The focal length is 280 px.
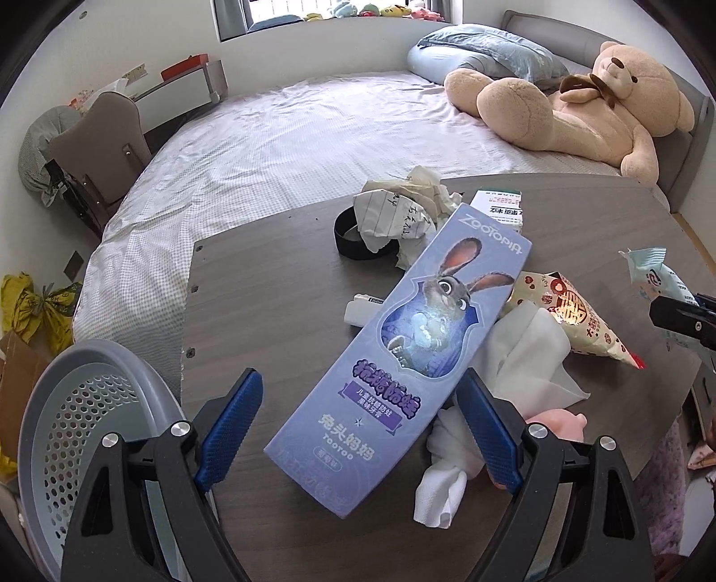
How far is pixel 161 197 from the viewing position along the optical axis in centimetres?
47.5

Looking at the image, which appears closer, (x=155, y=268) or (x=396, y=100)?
(x=155, y=268)

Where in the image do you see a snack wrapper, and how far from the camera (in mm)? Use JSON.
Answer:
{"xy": [577, 318], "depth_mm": 120}

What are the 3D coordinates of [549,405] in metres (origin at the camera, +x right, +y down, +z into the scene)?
(0.100, 0.053, 0.113)

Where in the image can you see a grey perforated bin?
(85,411)

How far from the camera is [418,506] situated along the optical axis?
0.267ft

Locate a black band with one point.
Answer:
(353, 233)

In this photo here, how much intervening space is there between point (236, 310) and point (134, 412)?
0.192 metres

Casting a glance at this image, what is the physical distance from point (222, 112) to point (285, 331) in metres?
1.242

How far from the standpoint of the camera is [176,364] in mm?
355

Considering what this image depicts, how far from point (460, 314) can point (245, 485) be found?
0.448ft

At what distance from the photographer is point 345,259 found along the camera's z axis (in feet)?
0.637

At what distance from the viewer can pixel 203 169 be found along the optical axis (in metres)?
0.519

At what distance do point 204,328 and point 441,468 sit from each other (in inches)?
6.59

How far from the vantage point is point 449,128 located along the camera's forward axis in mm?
566

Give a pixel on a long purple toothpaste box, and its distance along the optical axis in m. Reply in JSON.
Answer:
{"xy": [402, 353], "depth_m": 0.103}

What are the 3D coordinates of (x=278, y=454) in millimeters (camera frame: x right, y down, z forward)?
(-32, 58, 93)

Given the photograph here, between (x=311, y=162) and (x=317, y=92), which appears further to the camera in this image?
(x=317, y=92)

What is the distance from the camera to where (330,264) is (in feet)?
0.633

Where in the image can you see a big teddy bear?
(581, 107)

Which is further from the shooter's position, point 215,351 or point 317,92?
point 317,92

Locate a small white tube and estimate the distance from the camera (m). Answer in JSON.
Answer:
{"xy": [358, 308], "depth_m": 0.151}

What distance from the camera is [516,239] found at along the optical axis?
0.115m
